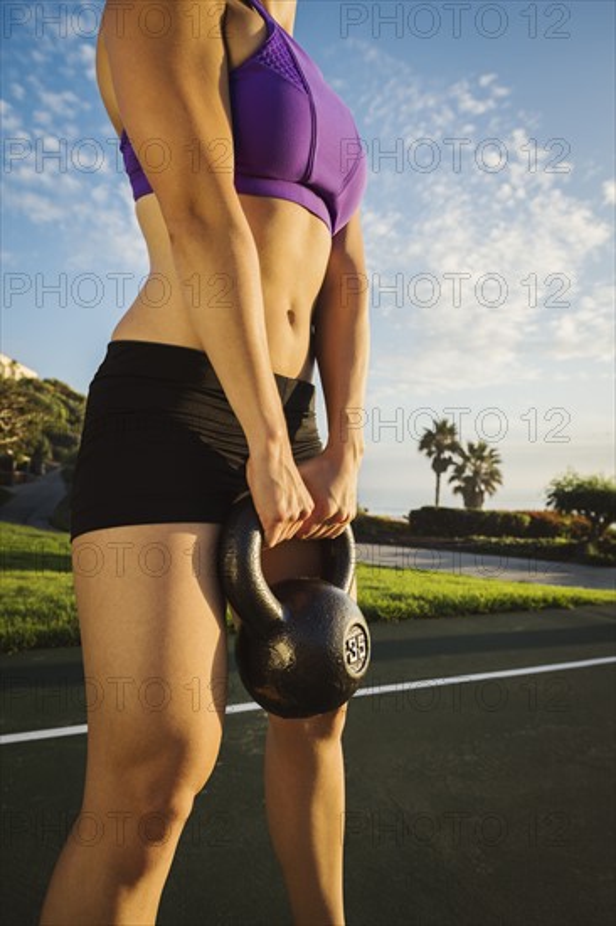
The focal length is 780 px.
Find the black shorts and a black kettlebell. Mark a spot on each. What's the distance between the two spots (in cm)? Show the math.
Black shorts: pixel (169, 438), depth ≈ 89.1 cm
Black kettlebell: pixel (293, 622), depth ≈ 90.4 cm
Difference across the image ≈ 25.4 cm
Depth difference = 90.4 - 89.1 = 1.3 cm
Distance = √(difference across the image² + depth difference²) = √(25.4² + 1.3²) = 25.4 cm
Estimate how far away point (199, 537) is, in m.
0.879
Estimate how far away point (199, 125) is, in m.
0.864
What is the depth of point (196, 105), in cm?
87.4
